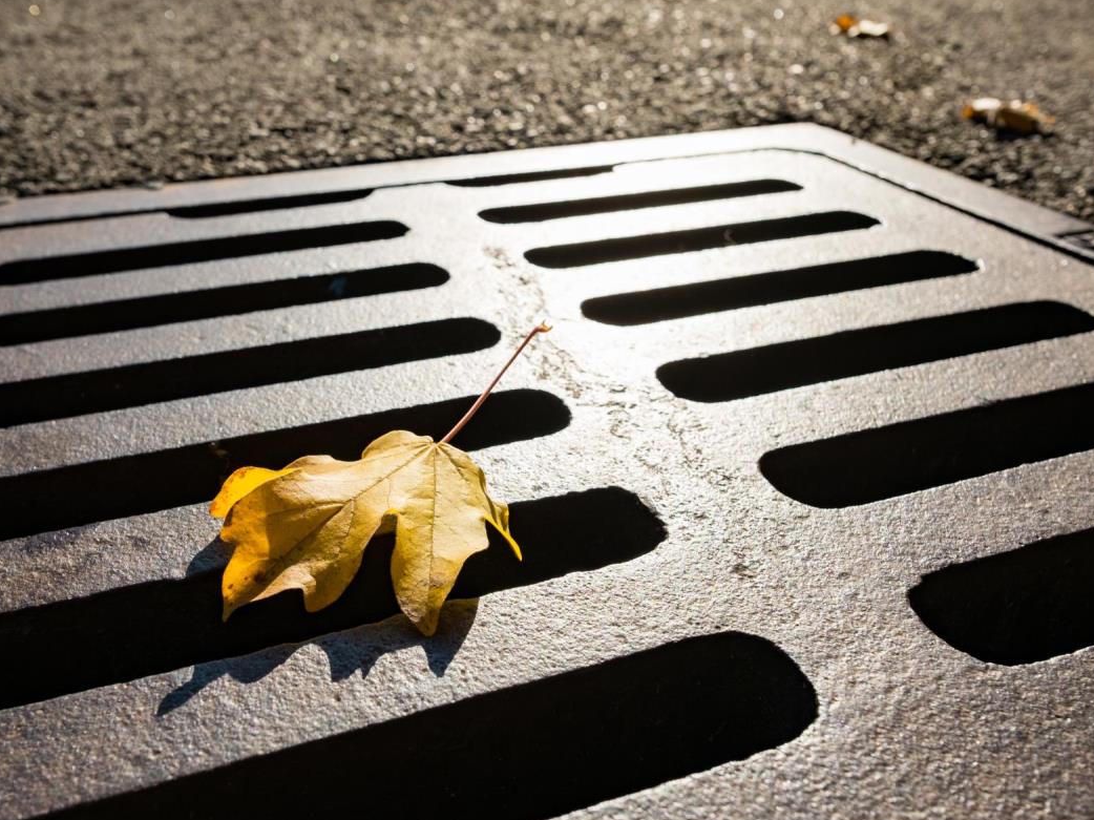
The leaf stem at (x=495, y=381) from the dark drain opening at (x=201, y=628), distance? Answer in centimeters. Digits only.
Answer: 8.4
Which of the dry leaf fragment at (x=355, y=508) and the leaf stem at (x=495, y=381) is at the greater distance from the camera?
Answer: leaf stem
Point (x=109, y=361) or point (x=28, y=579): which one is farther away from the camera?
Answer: point (x=109, y=361)
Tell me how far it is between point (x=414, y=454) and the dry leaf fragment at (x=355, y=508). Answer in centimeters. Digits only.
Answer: 2.0
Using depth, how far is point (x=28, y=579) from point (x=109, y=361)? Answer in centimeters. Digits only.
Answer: 8.6
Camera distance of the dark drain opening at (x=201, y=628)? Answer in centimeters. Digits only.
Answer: 26.3
